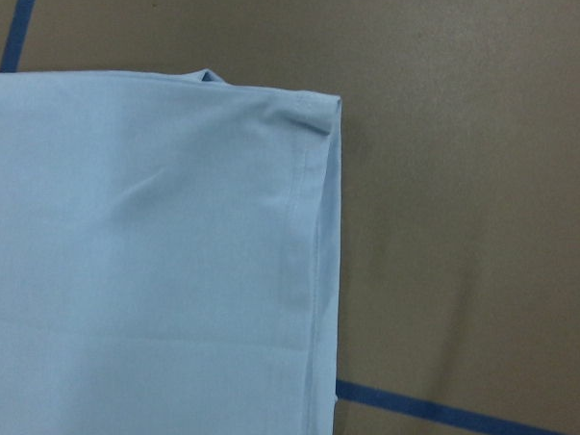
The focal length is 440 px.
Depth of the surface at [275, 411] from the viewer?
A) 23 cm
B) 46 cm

A) 23 cm

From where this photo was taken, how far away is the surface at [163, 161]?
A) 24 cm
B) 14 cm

A) 24 cm

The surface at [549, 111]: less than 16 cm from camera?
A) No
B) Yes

A) No

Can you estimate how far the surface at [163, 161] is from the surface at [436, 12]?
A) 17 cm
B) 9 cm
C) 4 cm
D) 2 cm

A) 17 cm

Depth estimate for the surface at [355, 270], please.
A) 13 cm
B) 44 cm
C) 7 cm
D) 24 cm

D) 24 cm

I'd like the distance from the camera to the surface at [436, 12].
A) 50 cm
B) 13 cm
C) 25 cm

C) 25 cm

